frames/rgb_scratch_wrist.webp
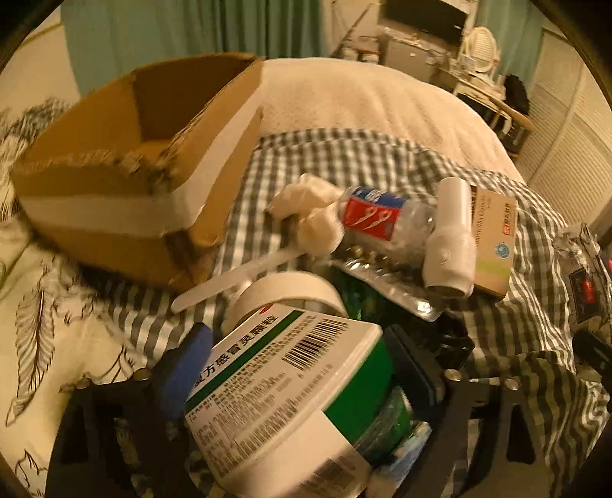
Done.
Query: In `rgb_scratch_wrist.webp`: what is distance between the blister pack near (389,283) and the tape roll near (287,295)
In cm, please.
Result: Roughly 7.9 cm
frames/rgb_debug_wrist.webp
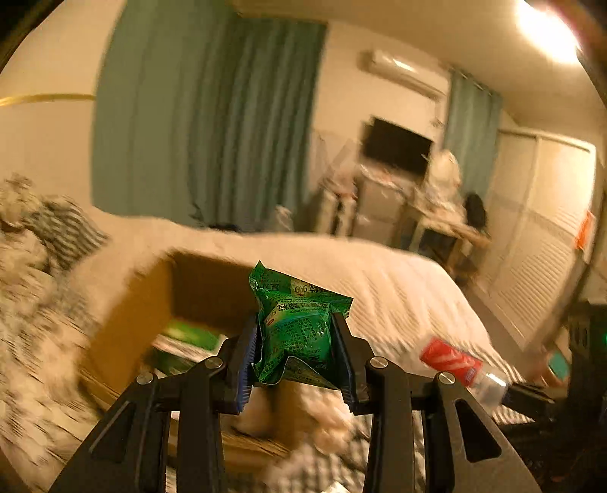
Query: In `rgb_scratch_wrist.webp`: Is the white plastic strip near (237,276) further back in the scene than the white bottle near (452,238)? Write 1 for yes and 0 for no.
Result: 1
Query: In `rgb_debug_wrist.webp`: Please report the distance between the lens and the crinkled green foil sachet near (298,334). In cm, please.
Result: Roughly 9.7 cm
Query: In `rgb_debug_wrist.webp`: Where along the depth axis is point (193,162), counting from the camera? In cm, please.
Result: Roughly 172.8 cm
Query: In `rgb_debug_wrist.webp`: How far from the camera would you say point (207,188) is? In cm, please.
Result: Roughly 213.8 cm
